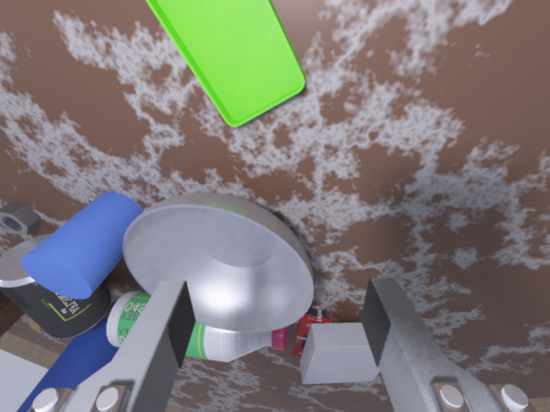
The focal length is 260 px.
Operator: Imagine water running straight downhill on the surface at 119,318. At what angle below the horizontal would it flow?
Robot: 61°
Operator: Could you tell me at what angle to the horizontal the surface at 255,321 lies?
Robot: 79°
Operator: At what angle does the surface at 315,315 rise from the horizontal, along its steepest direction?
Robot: 90°
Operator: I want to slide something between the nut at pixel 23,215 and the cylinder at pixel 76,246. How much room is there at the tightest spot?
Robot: 84 mm
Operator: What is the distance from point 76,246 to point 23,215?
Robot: 145 mm
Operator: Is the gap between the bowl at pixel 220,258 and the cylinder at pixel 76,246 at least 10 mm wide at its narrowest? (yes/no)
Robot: yes
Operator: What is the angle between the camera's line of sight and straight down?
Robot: 38°
